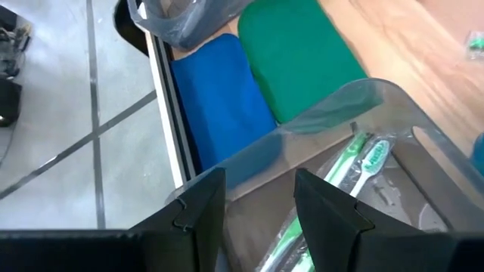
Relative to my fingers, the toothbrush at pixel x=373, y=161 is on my right.
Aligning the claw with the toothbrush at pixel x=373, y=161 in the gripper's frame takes 9.7 cm to the right and 3.1 cm down.
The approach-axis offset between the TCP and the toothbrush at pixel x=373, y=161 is 8.7 cm.
